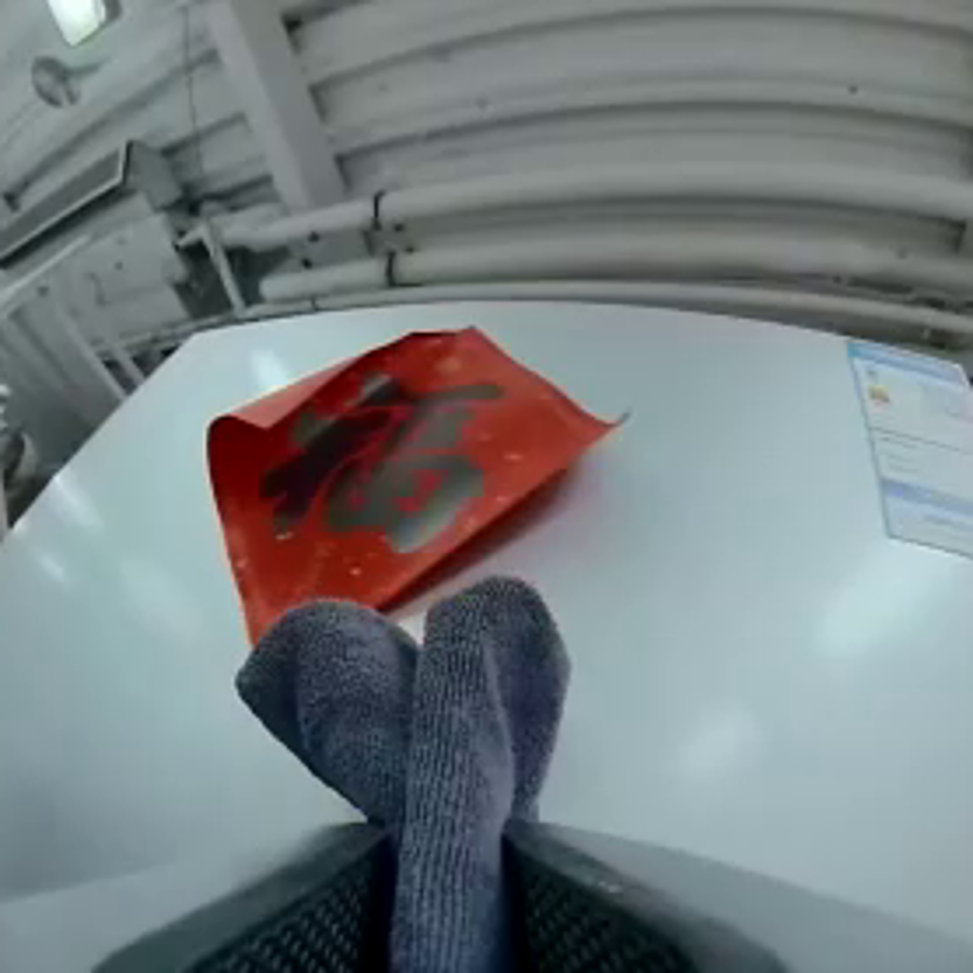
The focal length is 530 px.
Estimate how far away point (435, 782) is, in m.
0.094
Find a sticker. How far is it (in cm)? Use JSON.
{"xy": [397, 470], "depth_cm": 20.3}
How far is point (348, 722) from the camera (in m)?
0.109
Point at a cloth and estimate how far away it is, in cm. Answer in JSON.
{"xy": [428, 712], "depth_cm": 10.2}
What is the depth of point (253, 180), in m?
1.573
